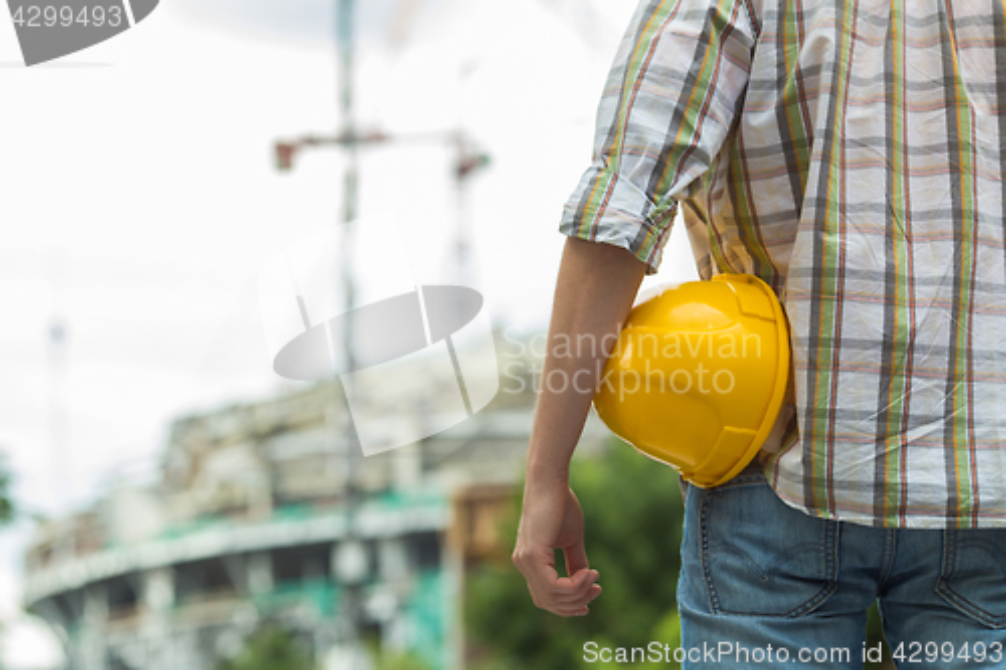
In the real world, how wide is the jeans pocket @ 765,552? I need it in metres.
Roughly 0.14 m.
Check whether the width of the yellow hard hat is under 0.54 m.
Yes.
